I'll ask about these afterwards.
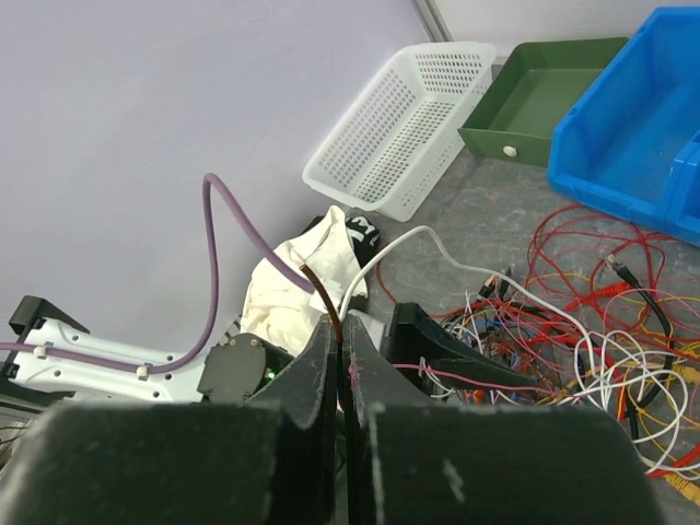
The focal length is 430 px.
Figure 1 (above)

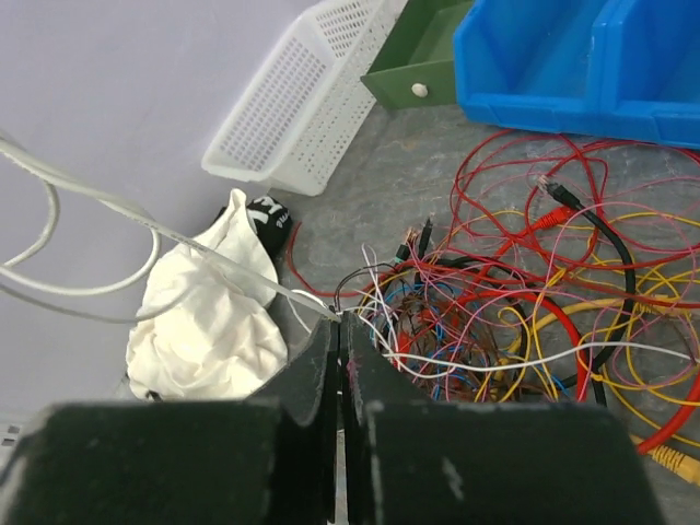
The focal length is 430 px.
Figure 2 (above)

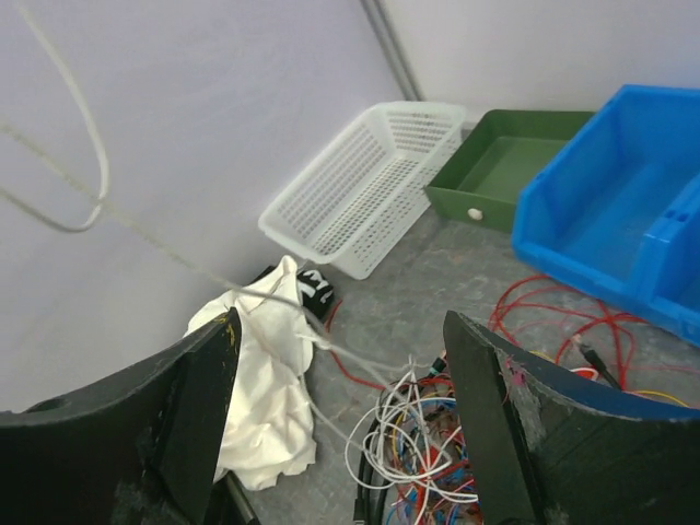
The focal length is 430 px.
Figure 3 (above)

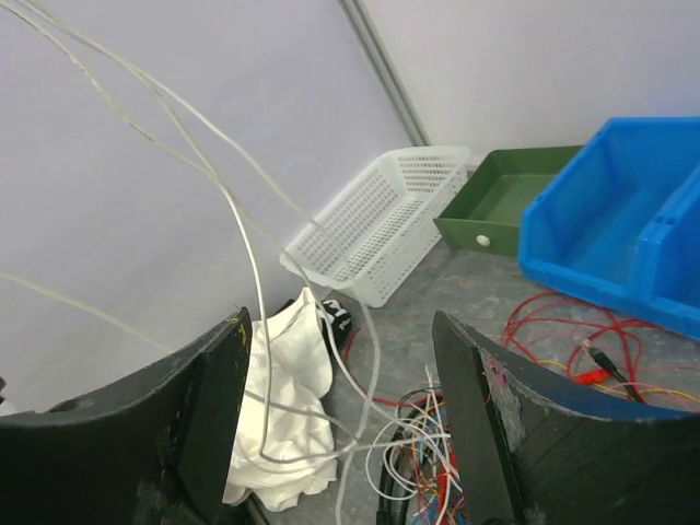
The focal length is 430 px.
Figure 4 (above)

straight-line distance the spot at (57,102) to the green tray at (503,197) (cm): 72.5
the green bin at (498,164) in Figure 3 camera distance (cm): 71.4
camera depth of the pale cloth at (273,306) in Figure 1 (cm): 67.3
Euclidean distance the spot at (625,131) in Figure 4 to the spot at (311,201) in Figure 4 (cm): 54.4
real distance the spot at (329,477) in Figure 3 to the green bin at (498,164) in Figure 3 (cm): 54.3
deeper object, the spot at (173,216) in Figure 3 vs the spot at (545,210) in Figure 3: spot at (173,216) in Figure 3
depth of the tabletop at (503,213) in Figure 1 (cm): 65.0
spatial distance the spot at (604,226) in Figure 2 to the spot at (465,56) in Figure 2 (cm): 22.1
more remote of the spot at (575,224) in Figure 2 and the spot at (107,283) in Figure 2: spot at (107,283) in Figure 2
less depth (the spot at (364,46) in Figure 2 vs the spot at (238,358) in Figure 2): spot at (238,358) in Figure 2
